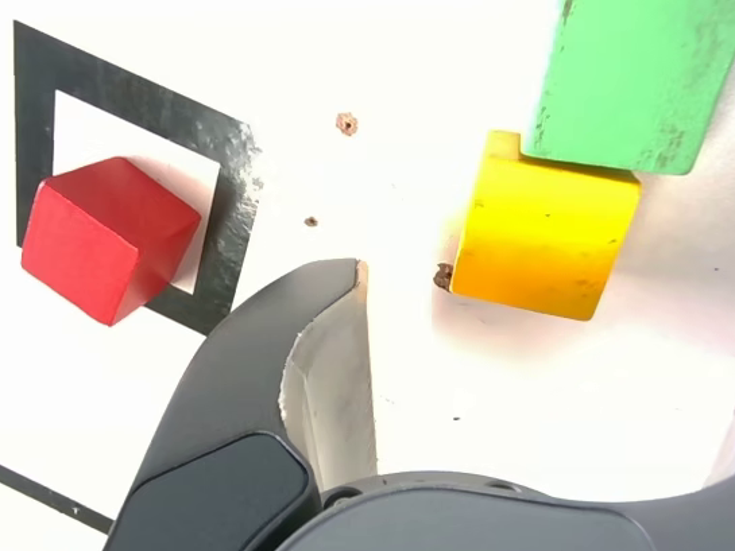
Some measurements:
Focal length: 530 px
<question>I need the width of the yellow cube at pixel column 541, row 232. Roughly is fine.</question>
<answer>Approx. 4 centimeters</answer>
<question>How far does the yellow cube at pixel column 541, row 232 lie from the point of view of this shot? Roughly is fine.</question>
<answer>Approx. 14 centimeters</answer>
